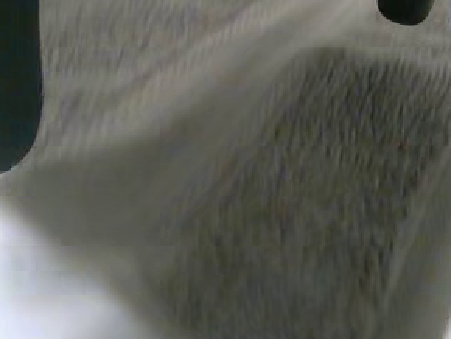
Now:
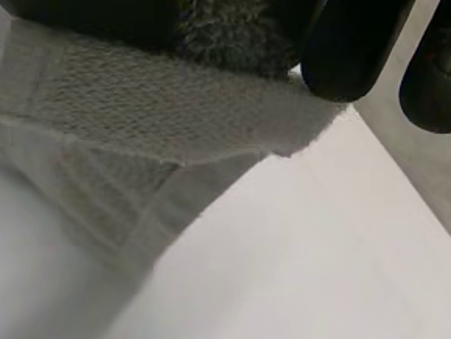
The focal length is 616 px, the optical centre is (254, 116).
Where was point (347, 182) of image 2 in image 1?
out of view
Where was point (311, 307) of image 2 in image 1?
out of view
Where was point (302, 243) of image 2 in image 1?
out of view
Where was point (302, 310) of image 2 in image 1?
out of view
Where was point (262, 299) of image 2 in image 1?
out of view
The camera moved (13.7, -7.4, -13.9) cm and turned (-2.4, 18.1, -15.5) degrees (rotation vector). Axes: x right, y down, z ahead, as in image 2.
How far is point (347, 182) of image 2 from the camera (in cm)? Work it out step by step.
In image 1: out of view, so can't triangulate
Depth by eye ≈ 66.7 cm
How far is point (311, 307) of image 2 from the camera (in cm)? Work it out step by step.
In image 1: out of view, so can't triangulate
Depth by eye ≈ 51.7 cm
